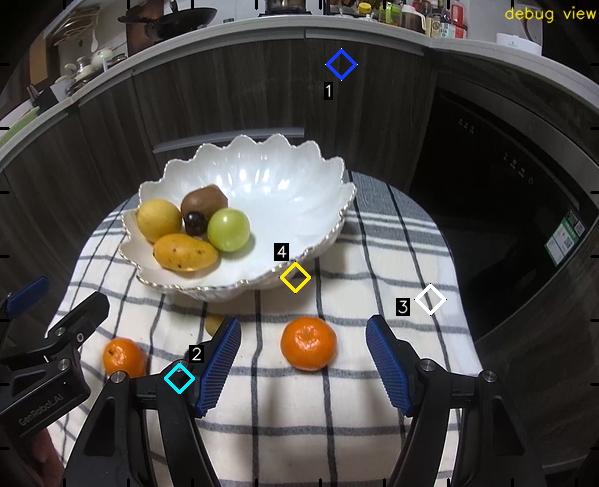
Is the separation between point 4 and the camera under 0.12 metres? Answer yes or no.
No
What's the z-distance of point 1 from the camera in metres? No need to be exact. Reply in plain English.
Roughly 0.49 metres.
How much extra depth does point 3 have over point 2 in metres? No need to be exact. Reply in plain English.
Point 3 sits 0.16 metres further back.
